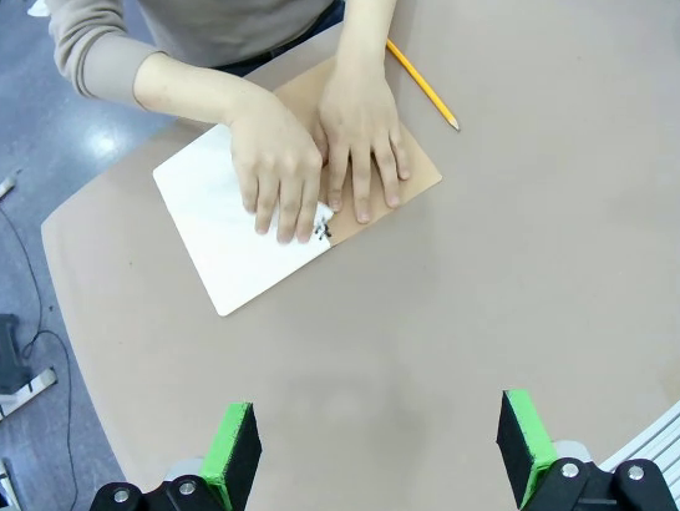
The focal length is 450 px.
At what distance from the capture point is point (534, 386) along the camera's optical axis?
0.402 meters

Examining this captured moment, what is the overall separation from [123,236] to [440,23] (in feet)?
1.561

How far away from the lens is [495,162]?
0.456 m

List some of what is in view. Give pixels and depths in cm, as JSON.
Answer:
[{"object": "open notebook", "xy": [420, 175], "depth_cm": 46.6}, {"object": "pencil", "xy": [422, 84], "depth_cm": 48.1}]

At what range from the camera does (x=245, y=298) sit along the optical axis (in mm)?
468

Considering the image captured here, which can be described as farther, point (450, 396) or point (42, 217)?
point (42, 217)

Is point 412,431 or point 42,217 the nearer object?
point 412,431

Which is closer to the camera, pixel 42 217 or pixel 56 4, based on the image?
pixel 56 4

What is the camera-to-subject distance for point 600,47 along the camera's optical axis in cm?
46.3

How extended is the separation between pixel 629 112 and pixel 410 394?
41.1 centimetres

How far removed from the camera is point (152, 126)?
1.598m

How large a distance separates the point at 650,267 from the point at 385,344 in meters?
0.299

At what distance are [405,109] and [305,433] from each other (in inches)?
14.35

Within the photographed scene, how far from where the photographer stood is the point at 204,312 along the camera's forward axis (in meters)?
0.477

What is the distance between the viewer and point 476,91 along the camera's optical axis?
0.477 m

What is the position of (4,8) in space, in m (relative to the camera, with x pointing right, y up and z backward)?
(-2.277, 1.694, -2.111)

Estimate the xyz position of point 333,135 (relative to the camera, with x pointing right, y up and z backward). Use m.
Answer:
(-0.007, 0.119, -0.436)

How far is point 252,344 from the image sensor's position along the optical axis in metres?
0.460
